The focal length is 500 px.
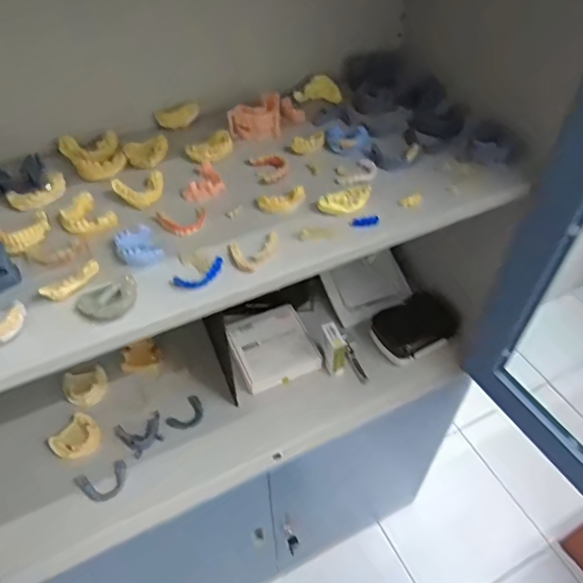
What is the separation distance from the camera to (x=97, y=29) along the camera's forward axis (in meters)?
0.82

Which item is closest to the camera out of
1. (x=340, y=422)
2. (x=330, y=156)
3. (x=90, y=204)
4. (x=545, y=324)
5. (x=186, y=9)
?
(x=90, y=204)

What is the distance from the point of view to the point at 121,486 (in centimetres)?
78.7

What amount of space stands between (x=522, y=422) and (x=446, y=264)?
0.30m

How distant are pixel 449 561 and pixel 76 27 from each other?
146.6 cm

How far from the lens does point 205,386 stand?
870 millimetres

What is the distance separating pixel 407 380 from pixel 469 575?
0.77 metres

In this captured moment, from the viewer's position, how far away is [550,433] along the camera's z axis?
785mm

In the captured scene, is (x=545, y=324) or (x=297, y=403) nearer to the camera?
(x=297, y=403)

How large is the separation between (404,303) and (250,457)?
15.23 inches

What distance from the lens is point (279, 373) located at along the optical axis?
0.88 metres

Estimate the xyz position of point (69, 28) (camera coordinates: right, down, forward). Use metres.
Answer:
(-0.360, -0.427, 0.818)

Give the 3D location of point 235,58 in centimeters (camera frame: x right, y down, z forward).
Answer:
(-9.0, -37.1, 80.4)

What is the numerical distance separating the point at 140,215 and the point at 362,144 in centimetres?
30.6

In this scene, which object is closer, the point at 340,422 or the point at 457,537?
the point at 340,422

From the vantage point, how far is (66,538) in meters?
0.74

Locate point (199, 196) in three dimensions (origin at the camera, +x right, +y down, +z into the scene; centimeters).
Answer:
(-11.3, -11.8, 62.1)

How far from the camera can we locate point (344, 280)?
0.99m

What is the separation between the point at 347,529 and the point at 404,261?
0.78 meters

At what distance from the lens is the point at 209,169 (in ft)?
2.12

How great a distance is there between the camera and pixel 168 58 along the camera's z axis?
0.83 metres

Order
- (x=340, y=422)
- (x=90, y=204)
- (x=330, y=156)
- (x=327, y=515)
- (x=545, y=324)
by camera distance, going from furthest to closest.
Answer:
(x=545, y=324)
(x=327, y=515)
(x=340, y=422)
(x=330, y=156)
(x=90, y=204)

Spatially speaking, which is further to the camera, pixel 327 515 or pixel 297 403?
pixel 327 515
